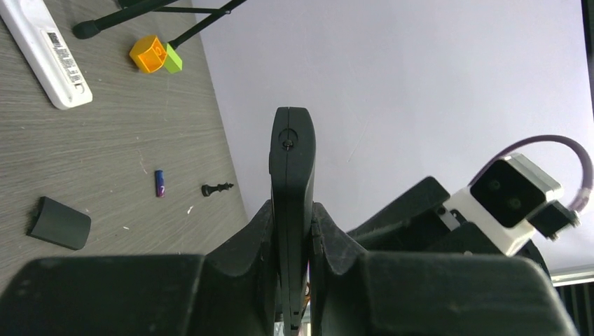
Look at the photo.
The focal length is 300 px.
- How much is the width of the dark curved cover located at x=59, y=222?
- 1.5 inches
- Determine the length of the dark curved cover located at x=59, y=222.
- 2.1 inches
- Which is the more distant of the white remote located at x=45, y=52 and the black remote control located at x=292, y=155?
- The white remote
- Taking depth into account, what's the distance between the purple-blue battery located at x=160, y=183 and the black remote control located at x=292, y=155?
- 17.1 inches
